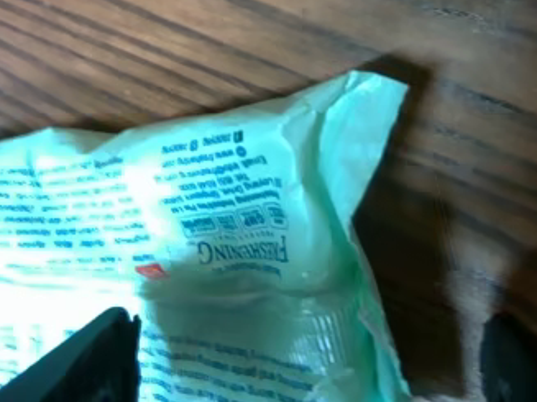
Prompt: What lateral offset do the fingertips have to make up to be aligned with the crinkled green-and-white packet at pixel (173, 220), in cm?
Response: Around 2.5 centimetres to the left.

